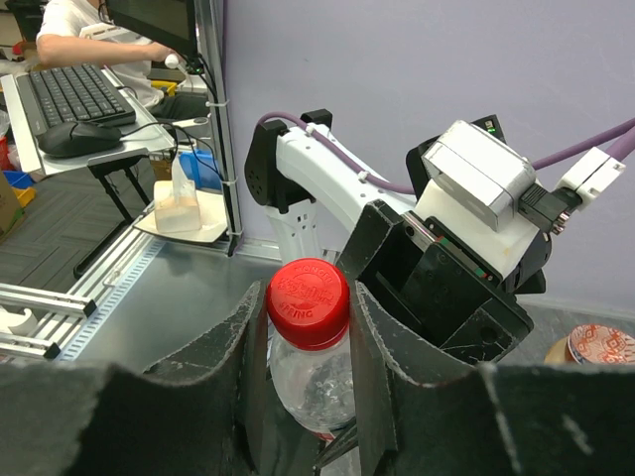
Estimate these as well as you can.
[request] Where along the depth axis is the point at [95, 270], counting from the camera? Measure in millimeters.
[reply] around 875 mm
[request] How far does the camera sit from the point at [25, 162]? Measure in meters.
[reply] around 0.501 m
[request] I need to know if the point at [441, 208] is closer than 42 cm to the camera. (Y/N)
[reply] Y
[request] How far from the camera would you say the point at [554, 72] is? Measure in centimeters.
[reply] around 61.8 cm
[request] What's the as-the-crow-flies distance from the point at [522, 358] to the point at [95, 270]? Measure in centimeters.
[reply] around 91.5 cm
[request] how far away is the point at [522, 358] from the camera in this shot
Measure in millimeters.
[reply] around 725 mm
